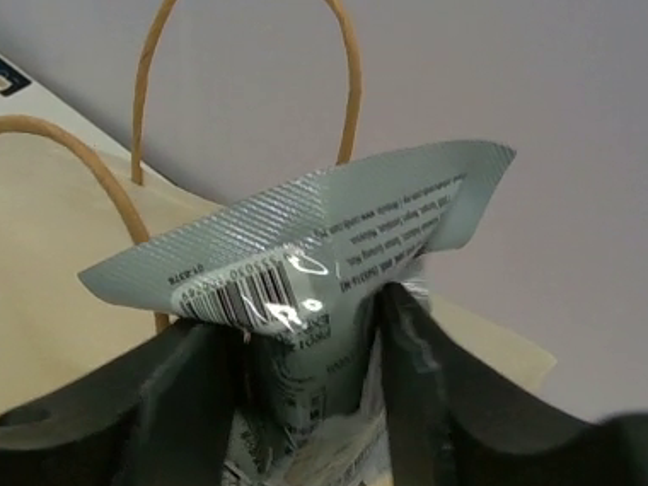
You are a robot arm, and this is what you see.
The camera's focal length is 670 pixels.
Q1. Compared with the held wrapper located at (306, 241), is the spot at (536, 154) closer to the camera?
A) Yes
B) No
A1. B

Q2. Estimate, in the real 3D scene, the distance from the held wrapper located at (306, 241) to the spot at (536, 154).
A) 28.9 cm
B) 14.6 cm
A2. A

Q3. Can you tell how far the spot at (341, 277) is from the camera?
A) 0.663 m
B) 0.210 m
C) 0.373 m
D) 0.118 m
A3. D

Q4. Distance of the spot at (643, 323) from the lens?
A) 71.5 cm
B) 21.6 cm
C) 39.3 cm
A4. C

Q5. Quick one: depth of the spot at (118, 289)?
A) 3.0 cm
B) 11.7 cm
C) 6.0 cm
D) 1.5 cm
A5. B

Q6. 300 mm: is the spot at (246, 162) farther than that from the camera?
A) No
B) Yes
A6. B

